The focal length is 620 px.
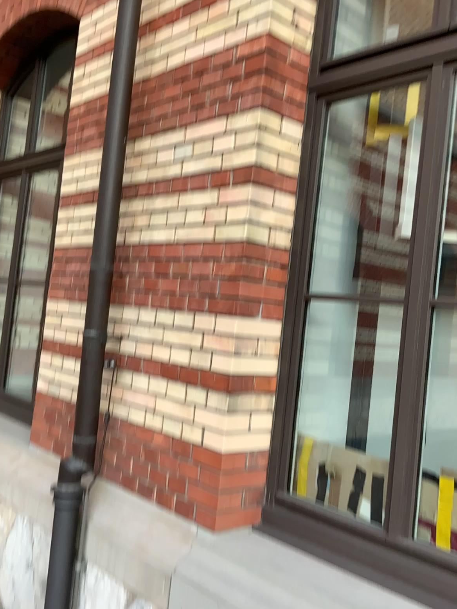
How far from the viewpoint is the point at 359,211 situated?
2.62 meters

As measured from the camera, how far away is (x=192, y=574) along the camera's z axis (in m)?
2.20

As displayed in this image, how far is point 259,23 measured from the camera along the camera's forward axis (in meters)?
2.38

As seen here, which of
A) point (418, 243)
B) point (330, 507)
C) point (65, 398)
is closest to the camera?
point (418, 243)

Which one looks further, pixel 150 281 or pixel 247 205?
pixel 150 281

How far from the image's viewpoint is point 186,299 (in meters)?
2.52

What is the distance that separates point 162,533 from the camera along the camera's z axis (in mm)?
2413

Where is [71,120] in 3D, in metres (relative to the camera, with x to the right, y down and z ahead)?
(-0.87, -1.03, 3.49)

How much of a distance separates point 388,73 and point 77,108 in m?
1.90

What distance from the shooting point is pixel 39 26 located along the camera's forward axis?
13.9 feet

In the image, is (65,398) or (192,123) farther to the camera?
(65,398)

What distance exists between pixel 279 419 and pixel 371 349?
0.58 meters

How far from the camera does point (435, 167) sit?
6.55 feet

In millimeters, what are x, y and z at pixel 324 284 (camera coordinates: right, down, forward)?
(413, -86, 2685)

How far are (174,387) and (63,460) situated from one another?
0.66 metres

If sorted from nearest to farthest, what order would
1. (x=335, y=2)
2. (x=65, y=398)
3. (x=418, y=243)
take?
1. (x=418, y=243)
2. (x=335, y=2)
3. (x=65, y=398)

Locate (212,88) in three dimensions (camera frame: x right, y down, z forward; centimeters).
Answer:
(-6, -88, 252)

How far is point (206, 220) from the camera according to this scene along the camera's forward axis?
8.13 ft

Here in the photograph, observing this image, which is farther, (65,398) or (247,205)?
(65,398)

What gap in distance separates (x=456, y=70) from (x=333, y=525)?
61.9 inches

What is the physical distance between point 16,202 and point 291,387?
3.00 metres

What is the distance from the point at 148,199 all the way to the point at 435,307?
1.36 metres

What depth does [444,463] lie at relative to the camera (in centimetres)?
237
